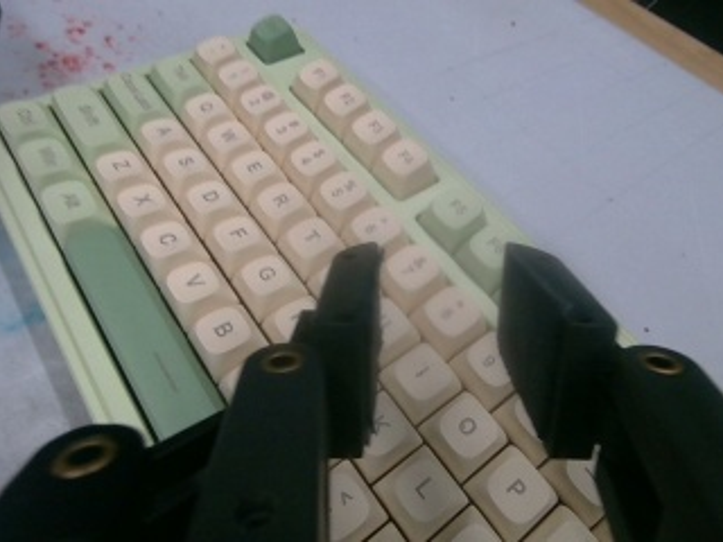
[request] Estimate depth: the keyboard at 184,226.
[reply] 16.4 centimeters
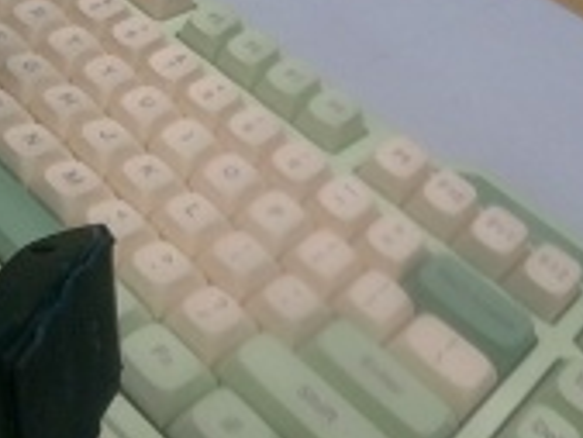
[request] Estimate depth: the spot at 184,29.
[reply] 26.7 centimeters
